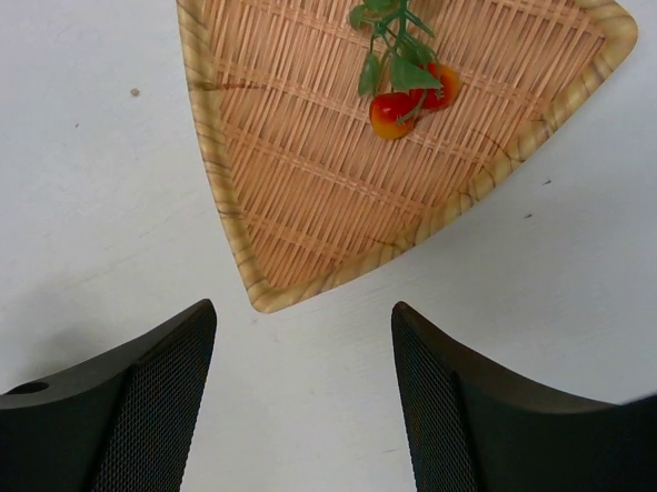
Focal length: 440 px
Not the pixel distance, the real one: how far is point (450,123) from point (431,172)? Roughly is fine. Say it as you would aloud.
three centimetres
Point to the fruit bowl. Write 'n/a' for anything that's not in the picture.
(298,154)
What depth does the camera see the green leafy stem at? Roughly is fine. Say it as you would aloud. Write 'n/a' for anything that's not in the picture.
twenty-two centimetres
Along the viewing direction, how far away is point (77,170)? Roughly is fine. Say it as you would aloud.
thirty-two centimetres
